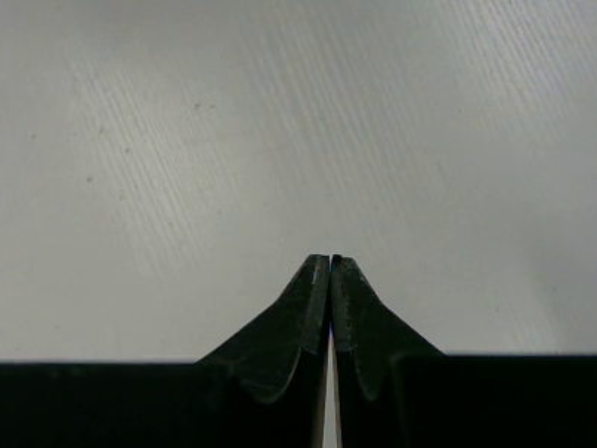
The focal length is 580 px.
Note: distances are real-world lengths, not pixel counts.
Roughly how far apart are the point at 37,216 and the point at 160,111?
0.283ft

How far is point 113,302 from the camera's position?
29.9 cm

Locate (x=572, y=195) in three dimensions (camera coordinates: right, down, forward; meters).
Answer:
(0.118, -0.012, 0.244)

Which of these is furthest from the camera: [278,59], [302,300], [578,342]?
[278,59]

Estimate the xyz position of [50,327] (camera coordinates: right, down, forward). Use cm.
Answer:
(-12.7, 5.3, 30.8)

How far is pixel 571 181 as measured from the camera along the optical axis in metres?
0.244

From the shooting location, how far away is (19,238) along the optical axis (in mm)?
310

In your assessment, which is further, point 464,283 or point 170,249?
point 170,249

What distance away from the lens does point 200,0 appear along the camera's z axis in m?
0.280

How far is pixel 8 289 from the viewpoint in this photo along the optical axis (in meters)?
0.313

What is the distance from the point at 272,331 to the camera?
9.5cm

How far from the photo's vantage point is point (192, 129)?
28.4 cm

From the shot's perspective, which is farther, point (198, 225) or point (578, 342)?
point (198, 225)

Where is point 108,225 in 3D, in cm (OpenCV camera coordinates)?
(-9.5, 0.0, 29.7)

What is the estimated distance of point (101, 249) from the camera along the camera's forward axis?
0.299 meters

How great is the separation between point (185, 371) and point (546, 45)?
0.829 feet

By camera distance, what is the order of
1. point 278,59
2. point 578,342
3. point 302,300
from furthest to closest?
1. point 278,59
2. point 578,342
3. point 302,300

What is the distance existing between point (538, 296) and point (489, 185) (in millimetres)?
52

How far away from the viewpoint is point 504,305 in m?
0.253

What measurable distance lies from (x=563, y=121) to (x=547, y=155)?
0.016 metres

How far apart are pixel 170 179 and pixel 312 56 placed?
0.091 meters

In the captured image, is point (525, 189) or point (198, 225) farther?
point (198, 225)

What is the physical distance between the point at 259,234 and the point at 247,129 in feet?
0.164
